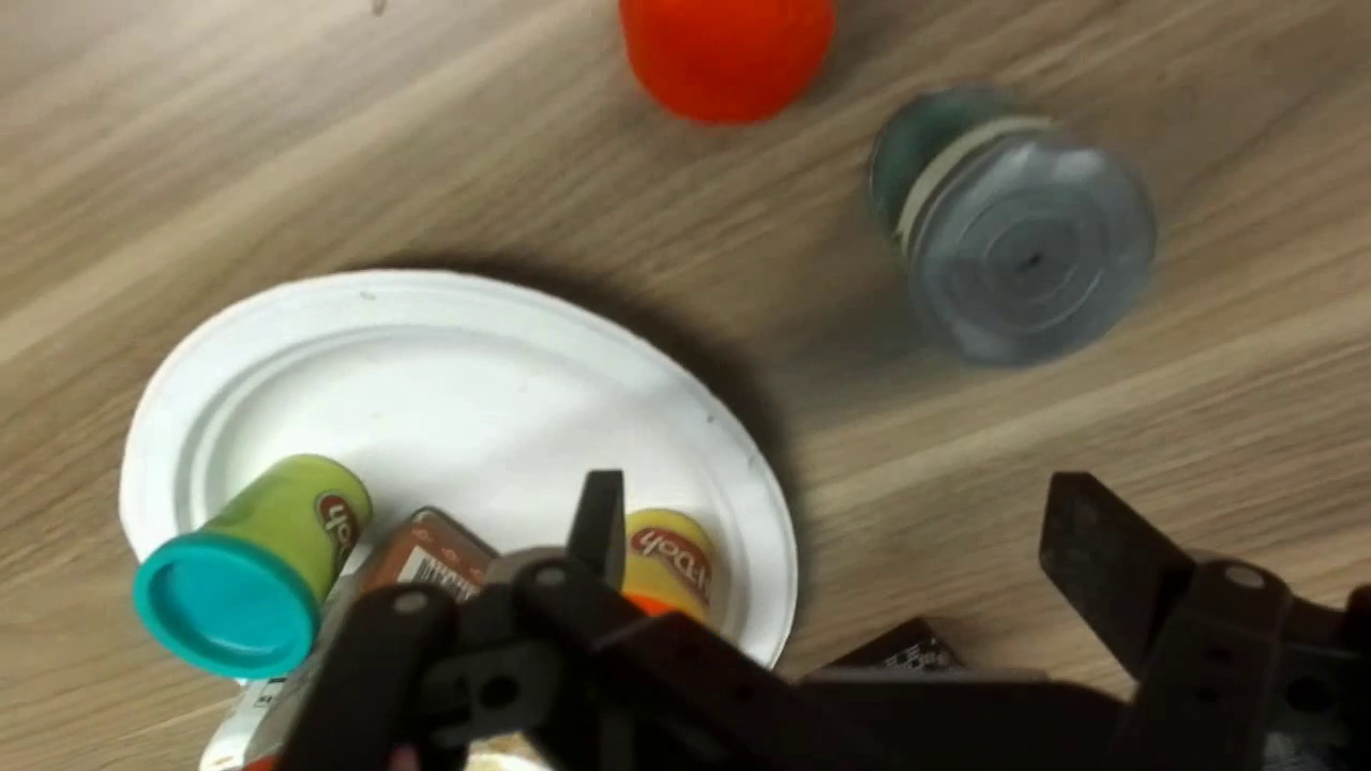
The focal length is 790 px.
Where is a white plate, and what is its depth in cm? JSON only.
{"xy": [435, 376], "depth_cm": 24.3}
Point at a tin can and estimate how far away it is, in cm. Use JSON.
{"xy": [1011, 207], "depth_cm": 14.2}
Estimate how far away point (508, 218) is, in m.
0.218
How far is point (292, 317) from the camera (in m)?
0.213
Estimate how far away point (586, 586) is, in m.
0.113
